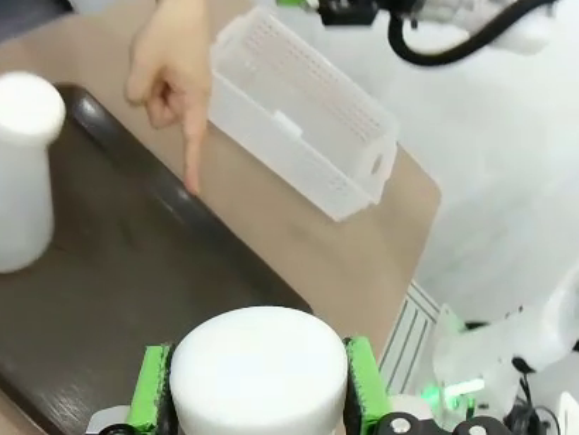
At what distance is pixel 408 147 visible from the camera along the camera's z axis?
5.297 feet

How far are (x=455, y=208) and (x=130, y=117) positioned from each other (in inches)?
52.24

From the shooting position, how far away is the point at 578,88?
1272mm

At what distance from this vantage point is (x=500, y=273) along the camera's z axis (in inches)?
67.48

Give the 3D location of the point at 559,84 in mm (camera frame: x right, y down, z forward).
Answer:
(778, -377, 1291)

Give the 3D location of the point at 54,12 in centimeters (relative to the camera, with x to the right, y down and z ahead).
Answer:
(-85.8, -77.3, 165.6)

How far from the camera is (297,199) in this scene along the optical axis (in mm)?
672

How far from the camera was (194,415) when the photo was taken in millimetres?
134

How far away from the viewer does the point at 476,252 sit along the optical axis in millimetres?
1717

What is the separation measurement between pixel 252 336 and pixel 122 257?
34.9 centimetres

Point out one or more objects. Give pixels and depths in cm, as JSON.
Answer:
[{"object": "frosted flask", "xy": [257, 421], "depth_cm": 12.9}]

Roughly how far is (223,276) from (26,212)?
0.234 metres

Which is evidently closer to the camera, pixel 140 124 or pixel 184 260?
pixel 184 260

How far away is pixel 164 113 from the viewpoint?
0.457 m

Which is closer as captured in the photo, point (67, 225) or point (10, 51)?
point (67, 225)

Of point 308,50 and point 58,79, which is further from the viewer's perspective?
point 308,50

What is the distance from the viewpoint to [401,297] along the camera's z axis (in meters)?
0.706

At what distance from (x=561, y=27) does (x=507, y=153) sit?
16.87 inches
